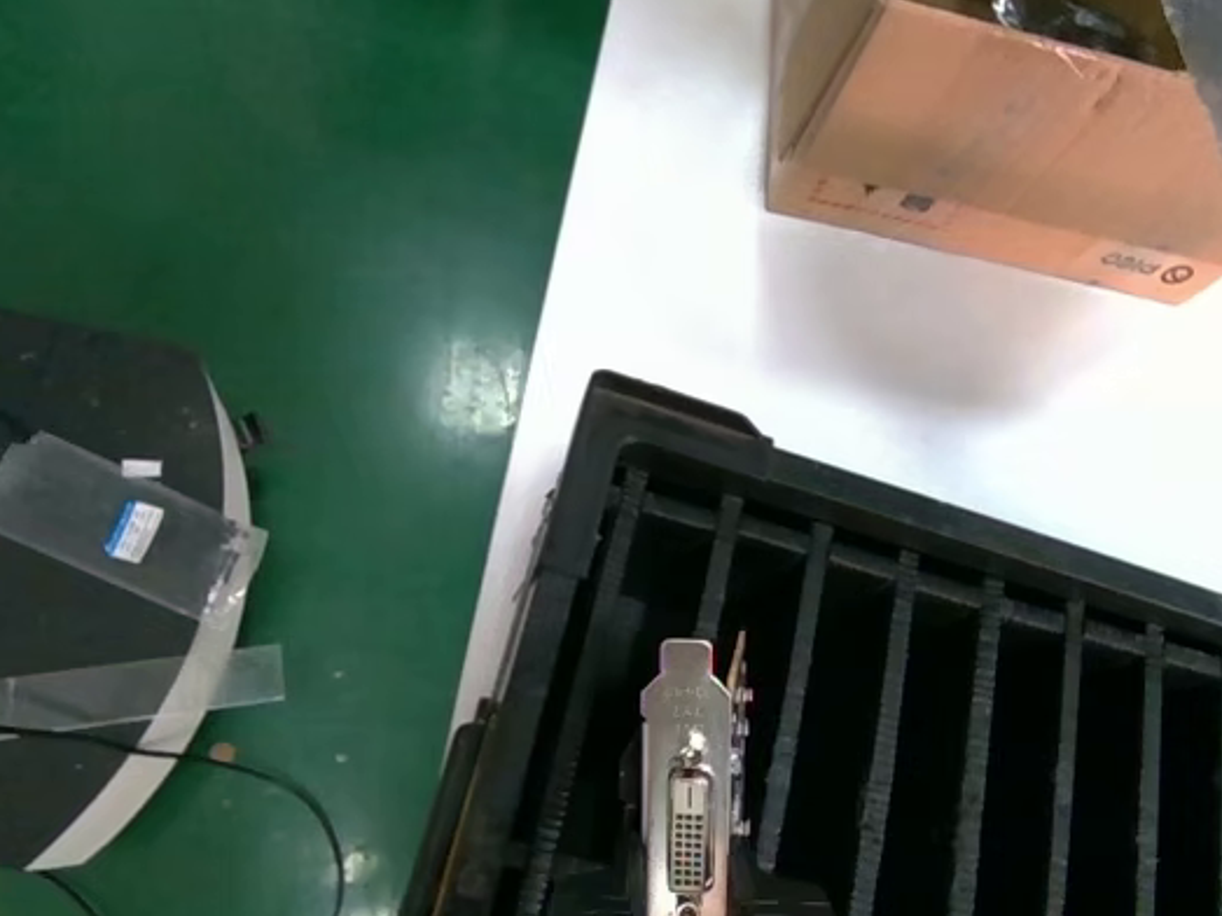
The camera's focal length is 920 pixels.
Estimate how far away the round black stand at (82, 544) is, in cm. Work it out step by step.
Real span ≈ 52.1 cm
Endpoints: (82, 328), (82, 863)
Span in pixels = 863 − 328 = 535 px
Depth = focal length × real span ÷ span in pixels = 920 × 52.1 ÷ 535 = 89.6 cm
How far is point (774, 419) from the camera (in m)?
0.54
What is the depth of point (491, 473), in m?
1.23
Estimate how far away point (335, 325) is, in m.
1.25
